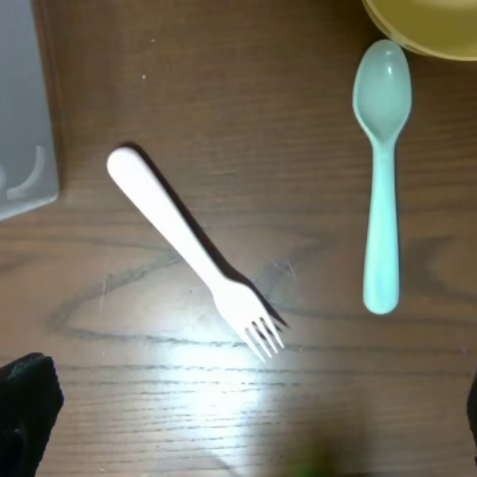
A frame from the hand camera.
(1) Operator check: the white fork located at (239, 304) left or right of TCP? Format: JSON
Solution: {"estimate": "left"}
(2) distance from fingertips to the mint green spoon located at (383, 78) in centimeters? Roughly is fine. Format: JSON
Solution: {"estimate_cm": 20}
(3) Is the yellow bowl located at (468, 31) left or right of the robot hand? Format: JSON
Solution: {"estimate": "right"}
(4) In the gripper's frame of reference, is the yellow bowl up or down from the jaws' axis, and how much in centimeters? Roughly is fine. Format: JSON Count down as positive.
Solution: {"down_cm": -8}
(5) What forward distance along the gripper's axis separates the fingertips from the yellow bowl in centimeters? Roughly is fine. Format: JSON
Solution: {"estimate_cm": 19}
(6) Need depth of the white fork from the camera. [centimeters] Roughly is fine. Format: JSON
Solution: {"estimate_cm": 28}
